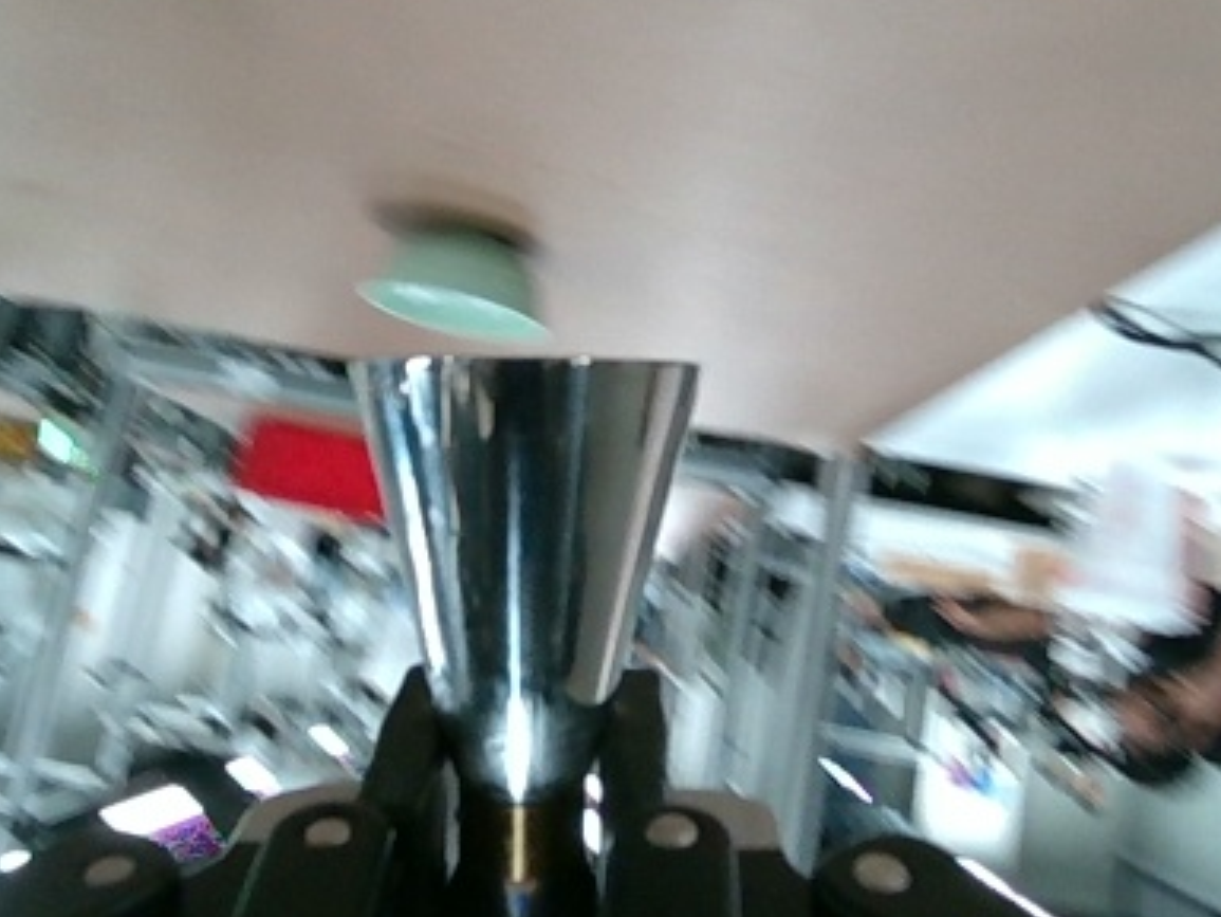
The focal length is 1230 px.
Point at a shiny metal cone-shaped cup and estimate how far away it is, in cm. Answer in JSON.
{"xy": [521, 468], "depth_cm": 13.1}
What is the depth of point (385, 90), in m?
0.658
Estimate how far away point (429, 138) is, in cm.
71.7
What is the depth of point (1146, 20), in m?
0.454
